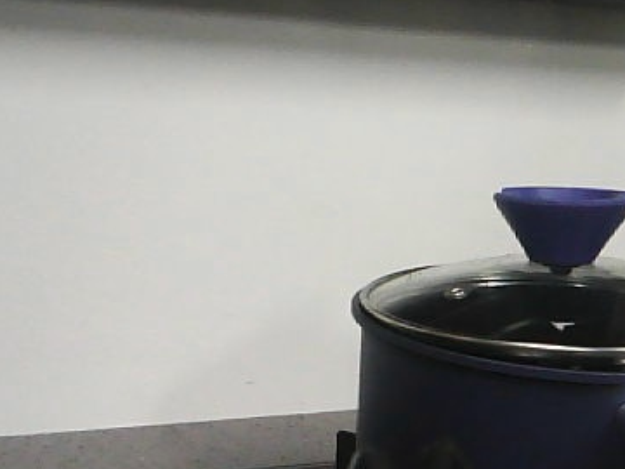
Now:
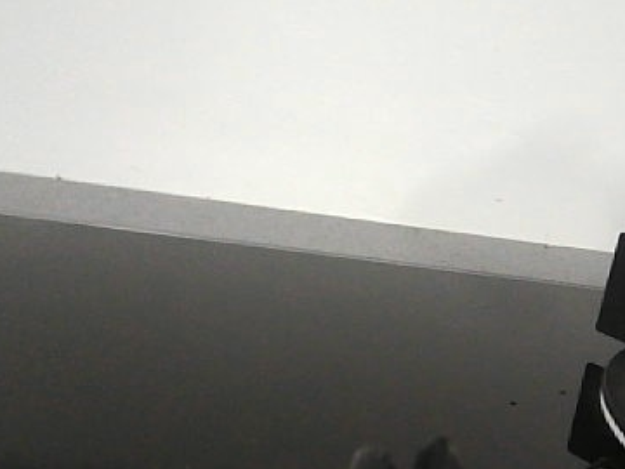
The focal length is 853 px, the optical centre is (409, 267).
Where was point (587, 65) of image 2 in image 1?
[308, 249]
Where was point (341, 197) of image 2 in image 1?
[90, 410]
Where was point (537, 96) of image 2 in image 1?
[267, 284]
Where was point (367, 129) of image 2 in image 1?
[106, 342]
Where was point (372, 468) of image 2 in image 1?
on the gripper
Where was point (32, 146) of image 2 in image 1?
out of view
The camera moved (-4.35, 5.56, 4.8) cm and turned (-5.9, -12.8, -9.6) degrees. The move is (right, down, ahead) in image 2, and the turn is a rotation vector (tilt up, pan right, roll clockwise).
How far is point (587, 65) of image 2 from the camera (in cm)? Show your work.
In image 1: (308, 249)
Lens distortion: small
Without the rotation = (308, 249) rotated by (5.9, 12.8, 9.6) degrees = (511, 160)
Parallax in y = 160 - 65 = 95 px
Pixels from centre = 160 - 267 = -107 px
Depth = (focal length * move down - pixels from centre * move ahead) / parallax = (853 * 5.56 - (-107) * 4.8) / 95 = (4742.68 - (-513.6)) / 95 = 5256.28 / 95 = 55.3 cm
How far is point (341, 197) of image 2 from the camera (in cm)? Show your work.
In image 1: (90, 410)
Lens distortion: small
Without the rotation = (90, 410) rotated by (5.9, 12.8, 9.6) degrees = (284, 279)
Parallax in y = 279 - 197 = 82 px
Pixels from centre = 279 - 267 = 12 px
Depth = (focal length * move down - pixels from centre * move ahead) / parallax = (853 * 5.56 - 12 * 4.8) / 82 = (4742.68 - 57.6) / 82 = 4685.08 / 82 = 57.1 cm
